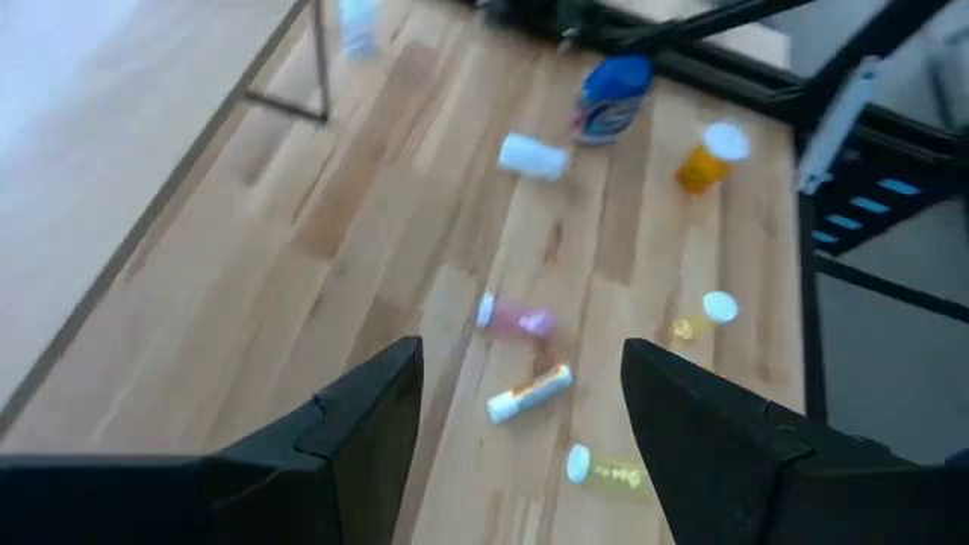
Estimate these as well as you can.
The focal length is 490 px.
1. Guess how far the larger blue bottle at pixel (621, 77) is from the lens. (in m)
0.461 m
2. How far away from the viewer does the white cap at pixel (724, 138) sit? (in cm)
48.5 cm
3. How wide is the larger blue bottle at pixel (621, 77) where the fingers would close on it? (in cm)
6.1 cm
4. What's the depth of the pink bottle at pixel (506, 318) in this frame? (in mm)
425 mm
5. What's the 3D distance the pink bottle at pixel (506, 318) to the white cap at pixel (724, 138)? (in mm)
286 mm
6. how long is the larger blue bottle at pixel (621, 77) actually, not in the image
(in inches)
3.6 in
